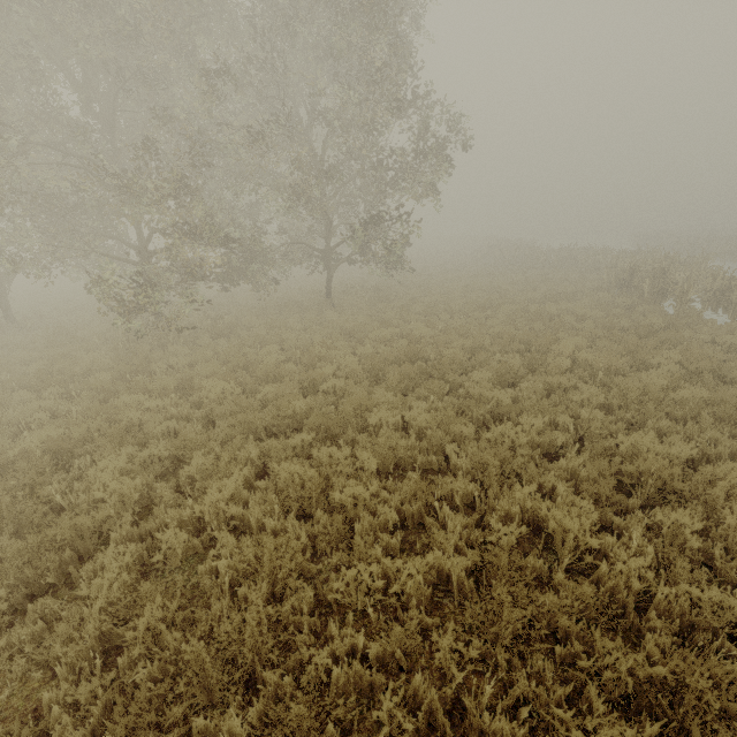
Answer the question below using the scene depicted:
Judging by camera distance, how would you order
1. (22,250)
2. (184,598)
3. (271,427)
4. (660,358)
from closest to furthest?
(184,598) → (271,427) → (660,358) → (22,250)

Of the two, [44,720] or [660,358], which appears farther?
[660,358]

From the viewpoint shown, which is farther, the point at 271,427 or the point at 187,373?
the point at 187,373

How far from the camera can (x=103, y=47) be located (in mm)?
10484

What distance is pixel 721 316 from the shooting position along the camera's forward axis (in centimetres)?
1466

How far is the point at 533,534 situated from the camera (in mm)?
4773

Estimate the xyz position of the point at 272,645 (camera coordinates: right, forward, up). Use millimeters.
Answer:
(-888, 3402, -2557)

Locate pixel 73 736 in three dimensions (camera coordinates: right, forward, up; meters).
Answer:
(-2.26, 2.82, -2.82)

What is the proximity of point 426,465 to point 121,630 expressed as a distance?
4.34m

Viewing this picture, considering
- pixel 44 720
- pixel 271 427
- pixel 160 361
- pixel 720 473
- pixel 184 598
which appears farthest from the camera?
pixel 160 361

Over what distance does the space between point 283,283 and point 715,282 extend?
71.3 ft

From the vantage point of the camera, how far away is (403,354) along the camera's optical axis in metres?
10.3

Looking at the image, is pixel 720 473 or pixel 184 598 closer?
pixel 184 598

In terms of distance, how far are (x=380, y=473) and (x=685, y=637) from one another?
154 inches

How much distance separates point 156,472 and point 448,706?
543 centimetres

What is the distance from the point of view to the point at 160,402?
783 cm

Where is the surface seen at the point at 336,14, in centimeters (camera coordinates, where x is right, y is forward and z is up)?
(-92, 1070, 1028)

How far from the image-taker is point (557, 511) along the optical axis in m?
4.14

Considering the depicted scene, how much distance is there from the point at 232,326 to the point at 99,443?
7.88 meters

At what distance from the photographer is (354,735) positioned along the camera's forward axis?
112 inches

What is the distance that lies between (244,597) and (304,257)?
16.3m

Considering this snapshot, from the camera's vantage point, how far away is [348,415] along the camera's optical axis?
7070mm

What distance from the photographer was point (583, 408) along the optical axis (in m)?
7.17
